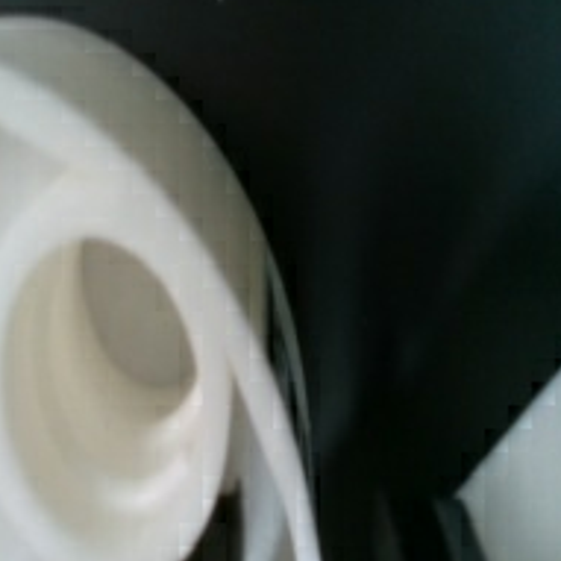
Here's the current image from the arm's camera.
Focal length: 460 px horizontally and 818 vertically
Need depth of the spot at (x=553, y=118) from the camera. [m] Format: JSON
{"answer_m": 0.084}
Calculate the distance from the spot at (x=553, y=118) to the spot at (x=257, y=121). [m] Format: JSON
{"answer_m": 0.053}
how far apart the spot at (x=477, y=421) and the spot at (x=442, y=230)
[m] Format: JSON
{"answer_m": 0.025}
